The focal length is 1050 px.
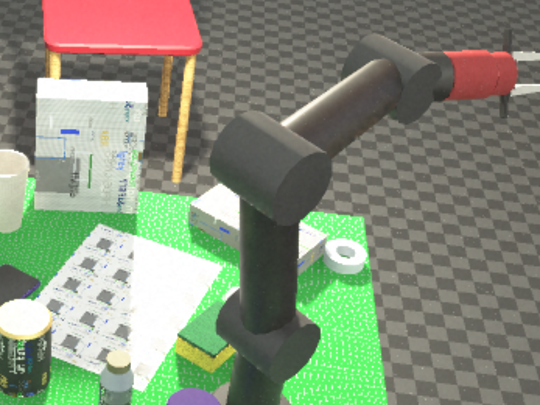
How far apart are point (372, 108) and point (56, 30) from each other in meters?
1.846

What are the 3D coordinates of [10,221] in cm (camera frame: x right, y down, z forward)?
(-39.4, 2.9, 156.7)

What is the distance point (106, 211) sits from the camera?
65.23 inches

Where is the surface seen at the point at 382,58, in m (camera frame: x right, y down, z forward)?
(0.135, -0.176, 1.322)

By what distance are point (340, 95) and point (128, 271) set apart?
512 mm

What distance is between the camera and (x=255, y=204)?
40.99 inches

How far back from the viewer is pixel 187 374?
1396mm

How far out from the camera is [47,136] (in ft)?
5.117

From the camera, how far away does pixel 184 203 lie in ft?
5.616

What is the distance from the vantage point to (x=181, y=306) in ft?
4.939

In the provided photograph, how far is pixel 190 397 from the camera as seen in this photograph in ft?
3.850

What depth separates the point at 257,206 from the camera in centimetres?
104.0

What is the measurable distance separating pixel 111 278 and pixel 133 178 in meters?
0.179

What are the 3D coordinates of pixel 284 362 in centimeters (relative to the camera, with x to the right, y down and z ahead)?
(1.6, 18.2, 120.8)

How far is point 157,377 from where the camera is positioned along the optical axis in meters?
1.382

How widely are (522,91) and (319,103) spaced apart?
15.51 inches
